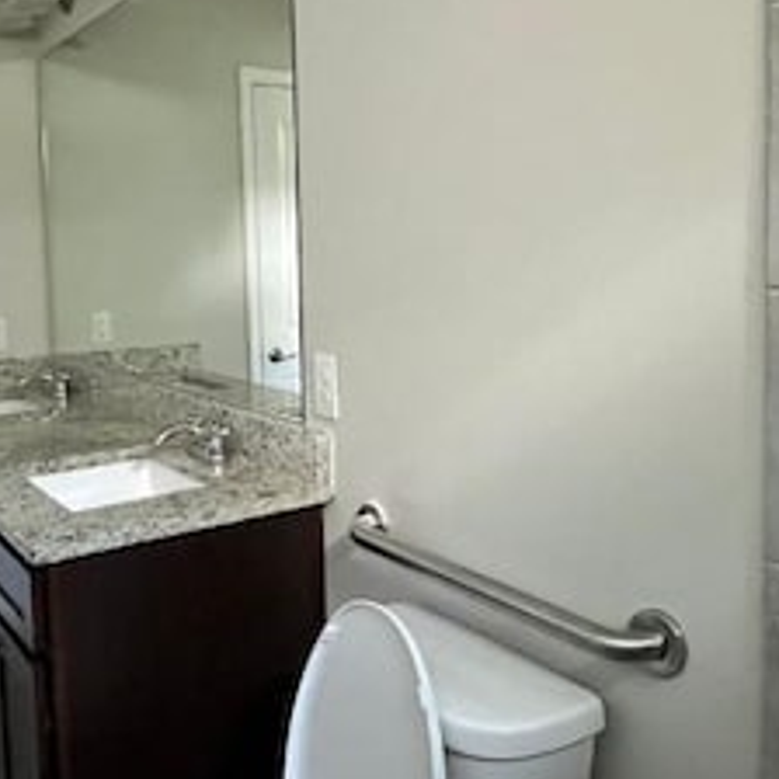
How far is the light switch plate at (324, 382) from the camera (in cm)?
180.6
